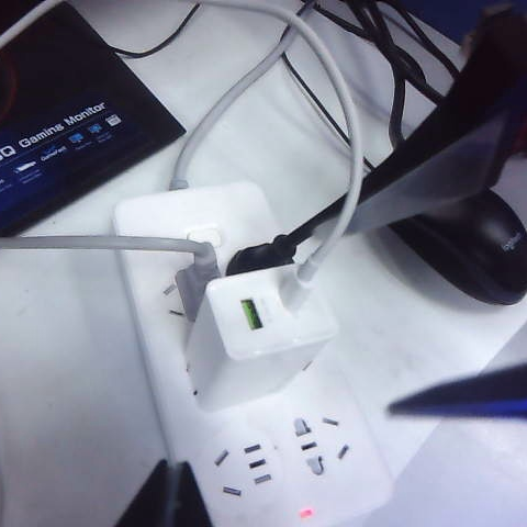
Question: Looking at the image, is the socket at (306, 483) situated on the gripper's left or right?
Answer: right

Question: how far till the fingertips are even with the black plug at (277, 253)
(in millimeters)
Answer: 131

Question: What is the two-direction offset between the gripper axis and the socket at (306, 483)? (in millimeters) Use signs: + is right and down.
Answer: (44, 105)

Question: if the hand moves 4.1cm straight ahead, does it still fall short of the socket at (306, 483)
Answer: yes

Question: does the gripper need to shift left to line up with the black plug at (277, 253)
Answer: no

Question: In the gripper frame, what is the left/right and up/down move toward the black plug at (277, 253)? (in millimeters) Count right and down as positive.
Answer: (32, 23)

